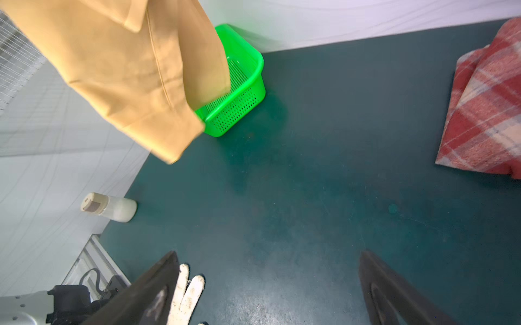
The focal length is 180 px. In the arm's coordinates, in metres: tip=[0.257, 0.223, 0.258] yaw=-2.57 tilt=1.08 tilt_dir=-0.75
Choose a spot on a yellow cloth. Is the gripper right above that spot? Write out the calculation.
Yellow cloth: pixel (138, 54)
Spot straight below the gripper: (332, 272)
Offset right in the image ≈ -0.148 m
Offset up in the image ≈ 0.213 m
Image right, in the arm's axes = (cos(yaw), sin(yaw)) = (cos(-2.57), sin(-2.57)) = (-0.841, -0.541)
Image up, in the arm's axes = (-sin(yaw), cos(yaw)) = (0.541, -0.841)
Move = offset right · image right + offset up · image up = -0.148 · (-0.841, -0.541) + 0.213 · (0.541, -0.841) = (0.240, -0.099) m
Target = tip + move = (0.257, 0.223) + (0.240, -0.099) = (0.497, 0.124) m
Length of the move = √(0.240² + (-0.099)²) = 0.260 m
Lined up (within 0.02 m)? 0.260 ≥ 0.02, so no
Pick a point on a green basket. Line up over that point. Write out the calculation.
Green basket: pixel (226, 110)
Spot straight below the gripper: (332, 272)
Offset right in the image ≈ -0.184 m
Offset up in the image ≈ 0.338 m
Image right, in the arm's axes = (cos(yaw), sin(yaw)) = (cos(-2.57), sin(-2.57)) = (-0.841, -0.541)
Image up, in the arm's axes = (-sin(yaw), cos(yaw)) = (0.541, -0.841)
Move = offset right · image right + offset up · image up = -0.184 · (-0.841, -0.541) + 0.338 · (0.541, -0.841) = (0.338, -0.185) m
Target = tip + move = (0.257, 0.223) + (0.338, -0.185) = (0.595, 0.038) m
Length of the move = √(0.338² + (-0.185)²) = 0.385 m
Lined up before the move (within 0.02 m)? 0.385 ≥ 0.02, so no
